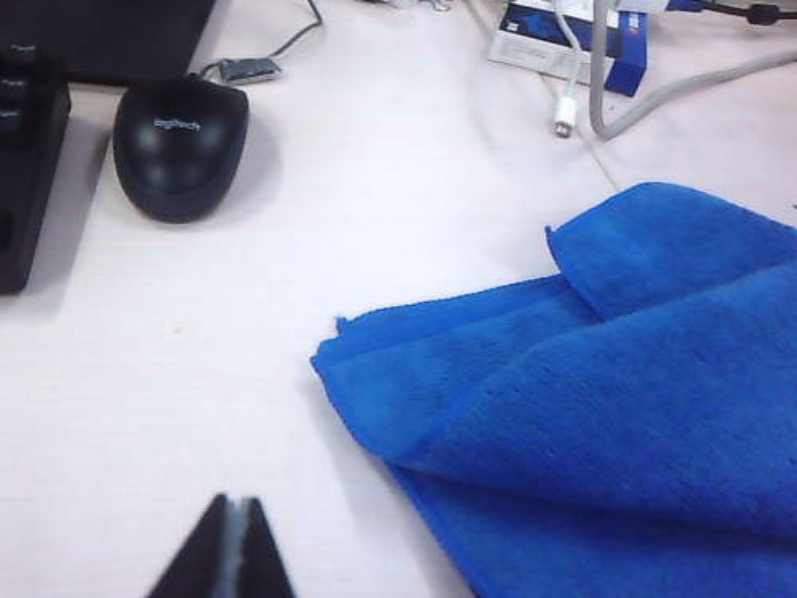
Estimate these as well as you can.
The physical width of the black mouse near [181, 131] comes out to 5.7 centimetres.
